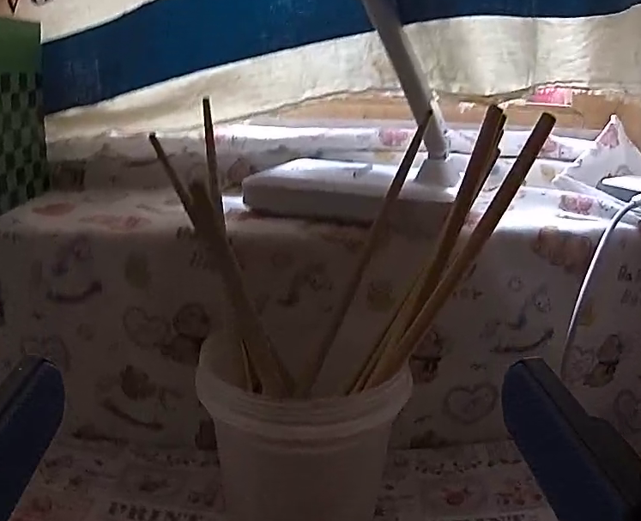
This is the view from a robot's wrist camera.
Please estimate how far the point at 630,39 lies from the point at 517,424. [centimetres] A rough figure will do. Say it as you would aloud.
twenty-five centimetres
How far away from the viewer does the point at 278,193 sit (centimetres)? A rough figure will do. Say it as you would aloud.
twenty-nine centimetres
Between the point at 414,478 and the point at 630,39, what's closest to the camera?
the point at 630,39
